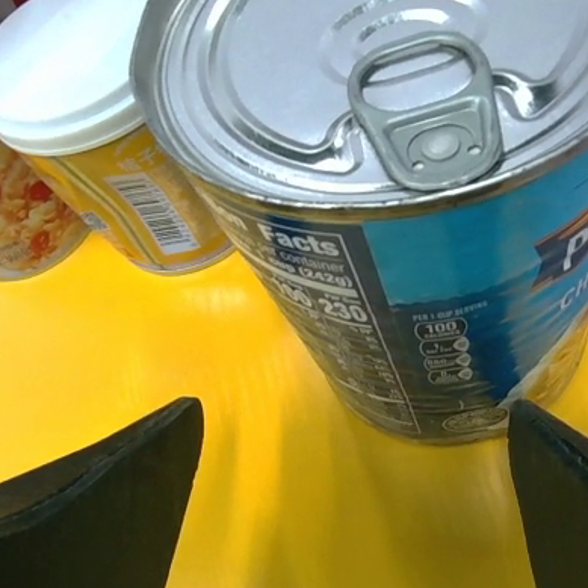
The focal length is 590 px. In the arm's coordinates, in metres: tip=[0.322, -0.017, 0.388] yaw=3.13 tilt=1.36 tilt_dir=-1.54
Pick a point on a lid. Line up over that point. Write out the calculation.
Lid: pixel (310, 92)
Going straight down, the gripper lands at: (352, 415)
Offset right in the picture ≈ 0.013 m (measured parallel to the ground, though from here the point appears left of the landing spot)
Offset up in the picture ≈ 0.015 m
Picture right, in the arm's axes = (cos(yaw), sin(yaw)) = (cos(3.13), sin(3.13)) = (-1.000, 0.012)
Picture up, in the arm's axes = (-sin(yaw), cos(yaw)) = (-0.012, -1.000)
Move = offset right × picture right + offset up × picture up = 0.013 × (-1.000, 0.012) + 0.015 × (-0.012, -1.000) = (-0.013, -0.015) m
Target = tip + move = (0.322, -0.017) + (-0.013, -0.015) = (0.309, -0.032) m
Length of the move = √((-0.013)² + (-0.015)²) = 0.01985 m
Lined up to begin with (within 0.02 m)? 0.01985 < 0.02, so yes
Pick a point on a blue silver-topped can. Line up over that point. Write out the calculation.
Blue silver-topped can: pixel (414, 153)
Going straight down, the gripper lands at: (352, 415)
Offset right in the picture ≈ 0.027 m
Offset up in the picture ≈ 0.001 m
Picture right, in the arm's axes = (cos(yaw), sin(yaw)) = (cos(3.13), sin(3.13)) = (-1.000, 0.012)
Picture up, in the arm's axes = (-sin(yaw), cos(yaw)) = (-0.012, -1.000)
Move = offset right × picture right + offset up × picture up = 0.027 × (-1.000, 0.012) + 0.001 × (-0.012, -1.000) = (-0.027, -0.001) m
Target = tip + move = (0.322, -0.017) + (-0.027, -0.001) = (0.295, -0.018) m
Length of the move = √((-0.027)² + (-0.001)²) = 0.027 m
Lined up to begin with (within 0.02 m)? 0.027 ≥ 0.02, so no
